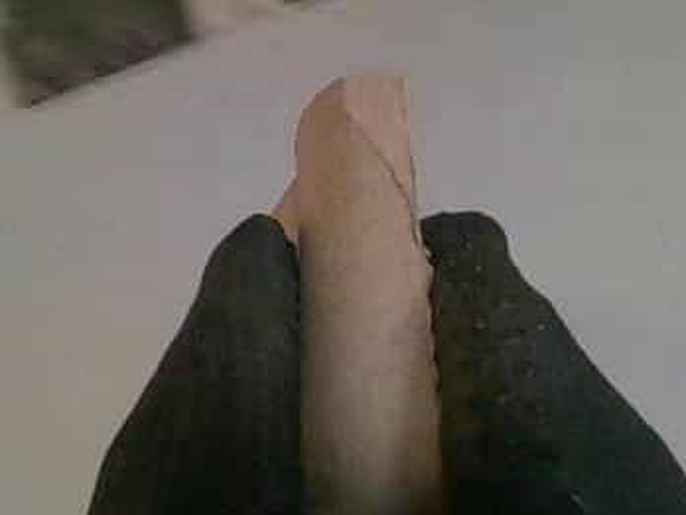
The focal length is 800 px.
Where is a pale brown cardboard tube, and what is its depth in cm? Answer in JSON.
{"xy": [369, 381], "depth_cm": 7.1}
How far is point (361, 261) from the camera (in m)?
0.082
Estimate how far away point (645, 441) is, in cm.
6.1
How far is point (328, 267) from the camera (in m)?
0.083
